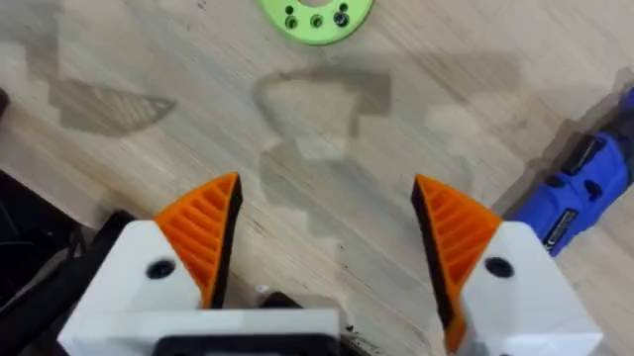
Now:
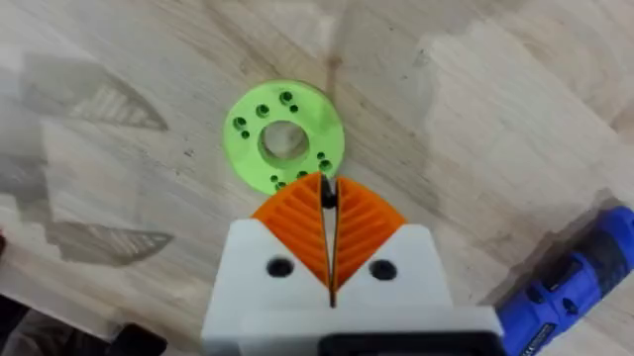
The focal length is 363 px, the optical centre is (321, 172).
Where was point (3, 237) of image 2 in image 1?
[5, 95]
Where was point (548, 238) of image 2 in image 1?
[567, 127]
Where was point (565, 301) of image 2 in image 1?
[587, 183]
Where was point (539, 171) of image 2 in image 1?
[556, 42]
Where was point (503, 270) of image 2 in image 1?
[519, 165]
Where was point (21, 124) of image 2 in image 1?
out of view
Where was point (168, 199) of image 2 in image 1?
[176, 57]
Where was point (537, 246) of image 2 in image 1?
[555, 137]
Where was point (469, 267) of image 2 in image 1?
[482, 159]
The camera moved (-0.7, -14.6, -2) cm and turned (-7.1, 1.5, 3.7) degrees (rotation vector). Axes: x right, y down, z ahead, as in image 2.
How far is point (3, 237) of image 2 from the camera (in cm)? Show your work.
In image 1: (5, 95)
Lens distortion: small
Without the rotation = (5, 95) rotated by (7.1, -1.5, -3.7) degrees = (-29, 66)
Shift in y = 66 − 237 = -171 px
Pixels from centre = 66 − 172 = -106 px
Depth = (focal length × move down − pixels from centre × move ahead) / shift = (363 × (-14.6) − (-106) × (-2)) / (-171) = (-5299.8 − 212) / (-171) = -5511.8 / (-171) = 32.2 cm
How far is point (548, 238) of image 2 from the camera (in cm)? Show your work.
In image 1: (567, 127)
Lens distortion: small
Without the rotation = (567, 127) rotated by (7.1, -1.5, -3.7) degrees = (555, 66)
Shift in y = 66 − 238 = -172 px
Pixels from centre = 66 − 172 = -106 px
Depth = (focal length × move down − pixels from centre × move ahead) / shift = (363 × (-14.6) − (-106) × (-2)) / (-172) = (-5299.8 − 212) / (-172) = -5511.8 / (-172) = 32.0 cm
